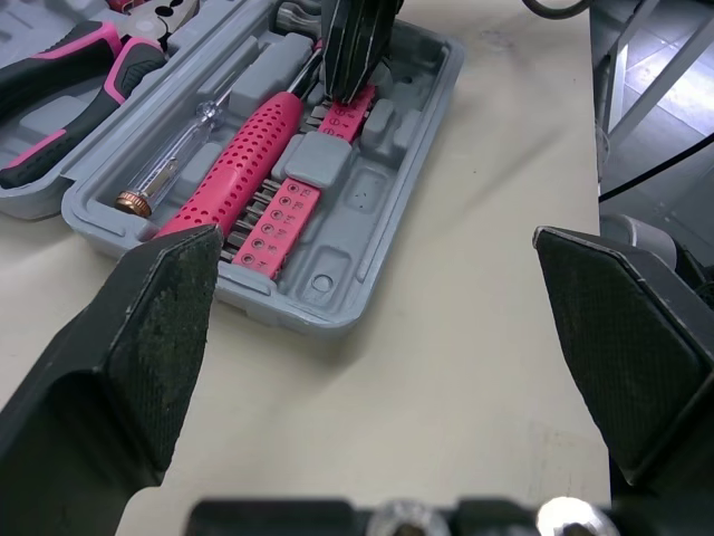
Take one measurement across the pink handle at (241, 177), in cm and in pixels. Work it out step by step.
Actual size ≈ 2.0 cm
Opposite edges: (218, 159), (256, 189)
Apparent size = sqrt((256 - 218)^2 + (189 - 159)^2) = 48 px
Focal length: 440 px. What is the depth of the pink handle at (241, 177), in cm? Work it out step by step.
Distance = focal length * actual size / apparent size = 440 * 2.0 / 48 = 18.3 cm
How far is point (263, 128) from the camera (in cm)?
18.7
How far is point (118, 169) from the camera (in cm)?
16.8
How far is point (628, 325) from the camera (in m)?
0.067
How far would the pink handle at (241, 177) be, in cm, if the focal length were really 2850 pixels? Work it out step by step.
Distance = focal length * actual size / apparent size = 2850 * 2.0 / 48 = 118.8 cm
